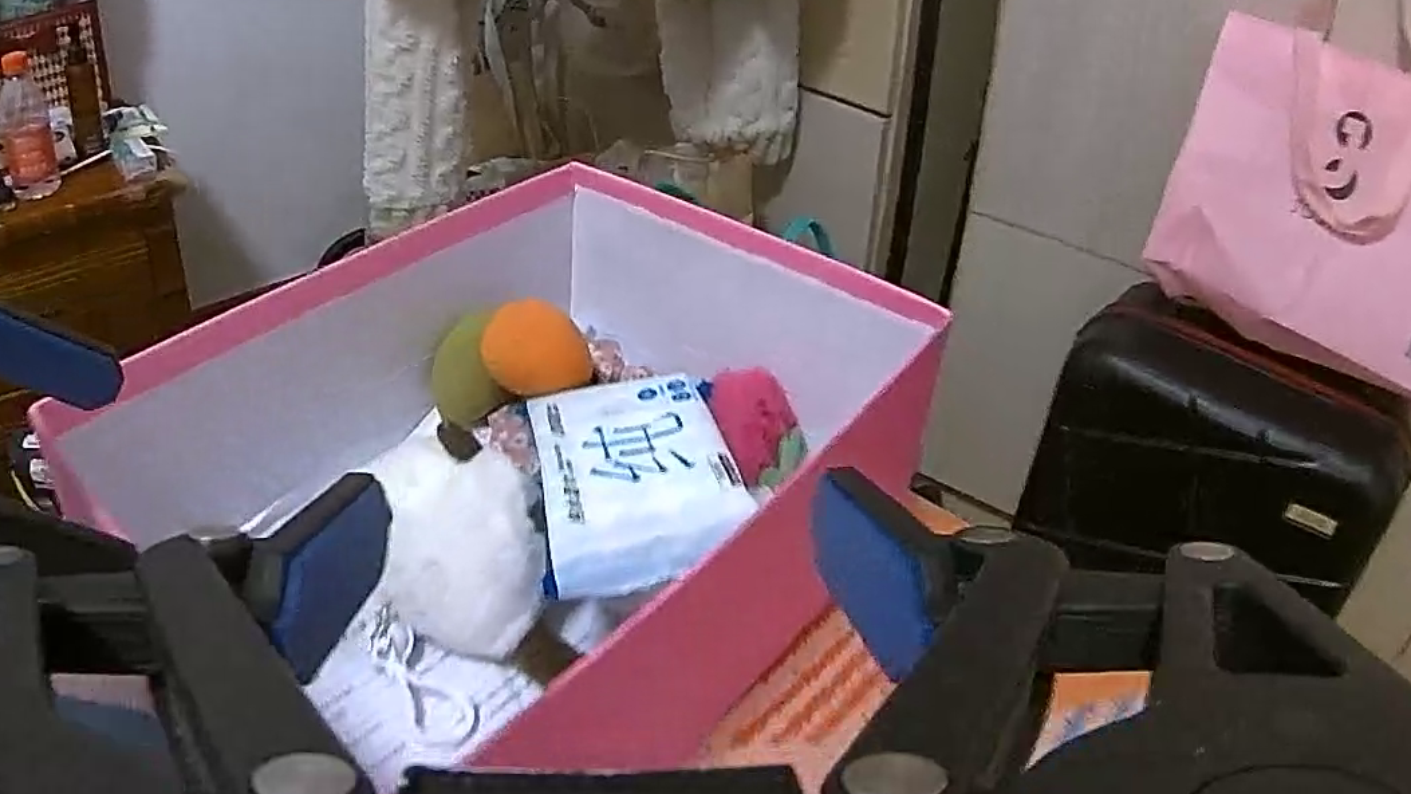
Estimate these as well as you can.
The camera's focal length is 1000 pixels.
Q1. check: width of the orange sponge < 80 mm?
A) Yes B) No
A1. A

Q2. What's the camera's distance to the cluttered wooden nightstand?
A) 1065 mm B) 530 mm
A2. A

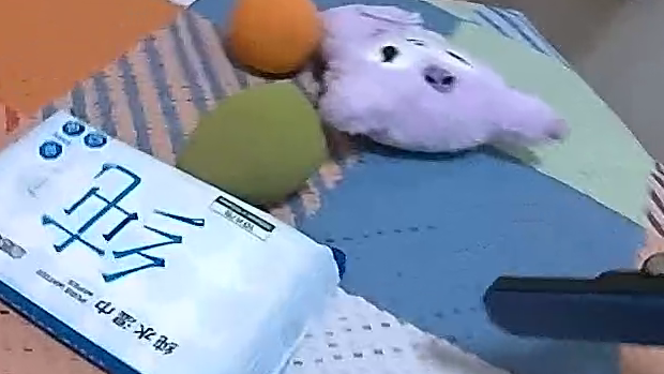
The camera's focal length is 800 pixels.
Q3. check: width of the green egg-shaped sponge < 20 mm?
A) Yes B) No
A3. B

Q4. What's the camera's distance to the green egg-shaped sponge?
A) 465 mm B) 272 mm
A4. B

